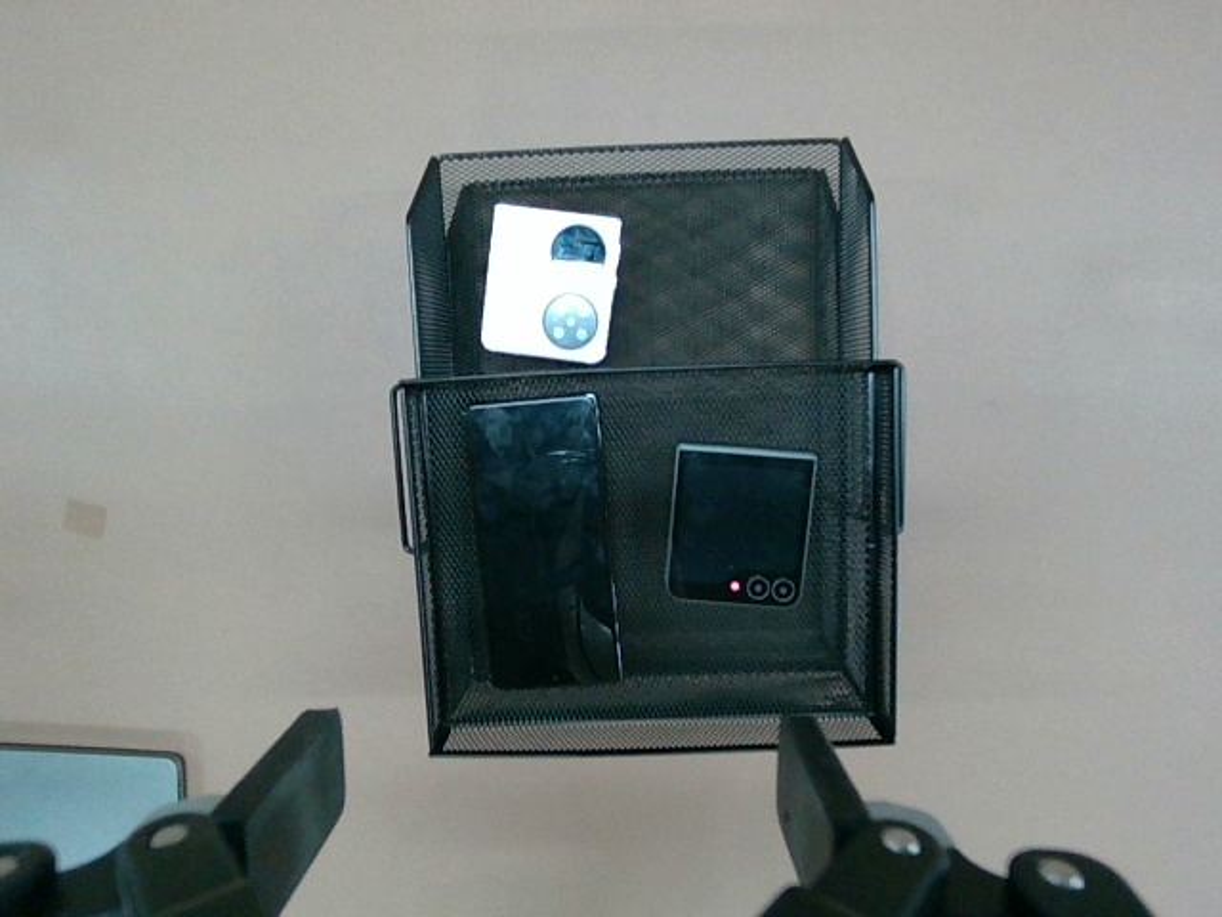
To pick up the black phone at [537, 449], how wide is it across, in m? Around 0.072 meters
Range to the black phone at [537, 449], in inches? Around 15.9 inches
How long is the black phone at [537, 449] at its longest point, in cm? Around 16.2 centimeters
